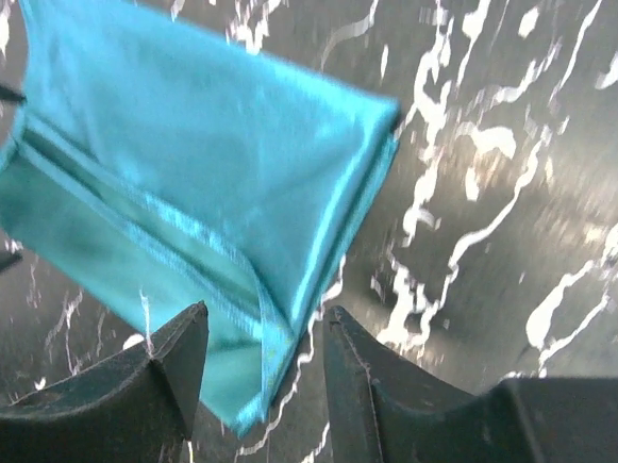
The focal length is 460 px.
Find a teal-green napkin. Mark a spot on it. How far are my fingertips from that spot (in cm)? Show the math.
Where the fingertips would meet: at (261, 314), depth ~ 14.9 cm
Teal-green napkin: at (197, 139), depth ~ 25.4 cm
Forward = object depth - fingertip depth = 25.4 - 14.9 = 10.5 cm
Right of the fingertips ~ -4.1 cm
Down from the fingertips ~ -8.4 cm
Distance = sqrt(forward**2 + right**2 + down**2) = sqrt(10.5**2 + (-4.1)**2 + (-8.4)**2) = 14.1 cm
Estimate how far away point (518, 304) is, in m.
0.199
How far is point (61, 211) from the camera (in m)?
0.298
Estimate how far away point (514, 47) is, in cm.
18.9
